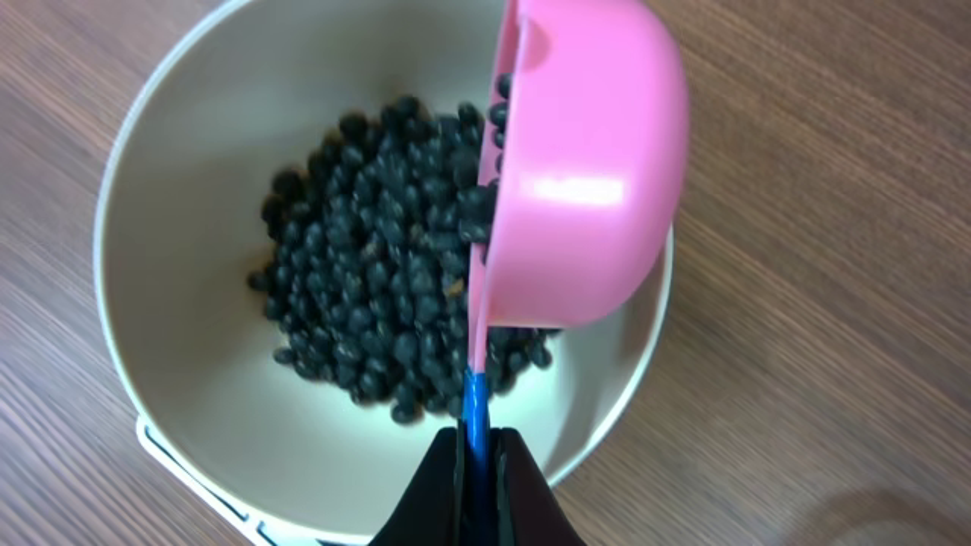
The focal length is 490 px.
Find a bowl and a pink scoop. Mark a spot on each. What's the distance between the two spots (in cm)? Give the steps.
Bowl: pixel (284, 61), depth ≈ 16.9 cm
Pink scoop: pixel (595, 153), depth ≈ 7.6 cm
Offset in the image plane ≈ 10.2 cm
Depth offset = 16.9 − 7.6 = 9.3 cm
Total distance = √(offset in the image plane² + depth offset²) = √(10.2² + 9.3²) = 13.8 cm
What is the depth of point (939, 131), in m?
0.219
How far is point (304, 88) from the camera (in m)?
0.183
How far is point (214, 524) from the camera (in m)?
0.243
